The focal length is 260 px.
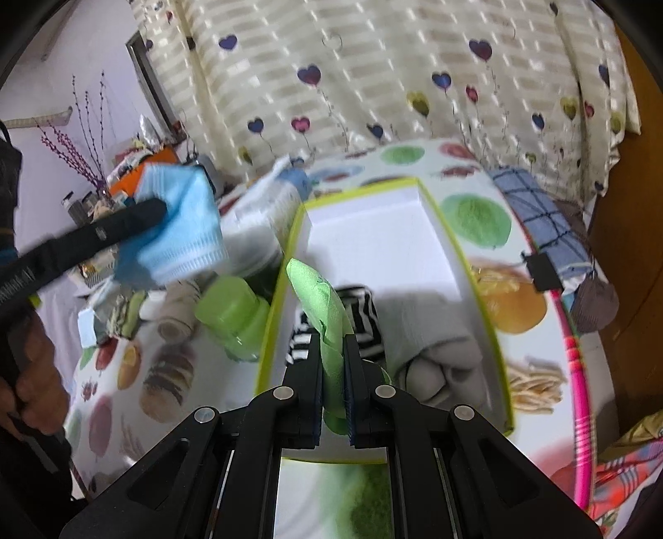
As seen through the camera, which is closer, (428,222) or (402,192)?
(428,222)

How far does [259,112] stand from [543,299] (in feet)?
2.35

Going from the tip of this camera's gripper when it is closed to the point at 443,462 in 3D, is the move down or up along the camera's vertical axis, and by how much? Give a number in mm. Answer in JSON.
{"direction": "down", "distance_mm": 22}

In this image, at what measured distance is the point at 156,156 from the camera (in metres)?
0.65

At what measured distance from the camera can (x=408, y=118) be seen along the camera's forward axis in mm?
547

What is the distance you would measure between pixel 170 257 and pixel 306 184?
27.4cm

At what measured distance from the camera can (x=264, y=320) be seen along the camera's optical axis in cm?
19.4

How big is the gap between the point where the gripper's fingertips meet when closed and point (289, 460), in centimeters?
9.4

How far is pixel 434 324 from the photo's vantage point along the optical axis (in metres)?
0.12

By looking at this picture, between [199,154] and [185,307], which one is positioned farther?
[199,154]

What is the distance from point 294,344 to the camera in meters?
0.18

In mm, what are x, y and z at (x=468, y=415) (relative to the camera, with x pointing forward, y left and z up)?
(63, -44, -43)

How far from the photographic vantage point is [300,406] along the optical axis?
75 mm

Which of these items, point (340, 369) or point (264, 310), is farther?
point (264, 310)

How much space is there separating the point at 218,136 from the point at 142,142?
0.38 meters

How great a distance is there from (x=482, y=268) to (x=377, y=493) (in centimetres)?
19.8

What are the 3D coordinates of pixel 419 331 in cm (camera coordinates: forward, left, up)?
(12.1, -4.5, -2.7)

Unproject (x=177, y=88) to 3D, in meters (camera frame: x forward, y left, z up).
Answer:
(0.462, 0.421, 0.526)

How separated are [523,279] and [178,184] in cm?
26.3

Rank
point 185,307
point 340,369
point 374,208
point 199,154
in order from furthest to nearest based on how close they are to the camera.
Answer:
point 199,154 > point 374,208 > point 185,307 > point 340,369

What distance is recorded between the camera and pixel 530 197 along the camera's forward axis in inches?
18.13

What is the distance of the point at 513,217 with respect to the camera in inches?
8.99

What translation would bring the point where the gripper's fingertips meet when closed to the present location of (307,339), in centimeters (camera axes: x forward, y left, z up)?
(4.0, 1.6, -0.5)

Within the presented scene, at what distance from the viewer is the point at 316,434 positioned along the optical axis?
0.07m

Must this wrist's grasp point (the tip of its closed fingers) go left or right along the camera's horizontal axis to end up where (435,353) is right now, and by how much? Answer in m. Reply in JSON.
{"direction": "right", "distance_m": 0.051}

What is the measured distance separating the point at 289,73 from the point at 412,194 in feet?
1.73

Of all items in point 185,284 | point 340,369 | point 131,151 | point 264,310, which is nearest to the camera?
point 340,369
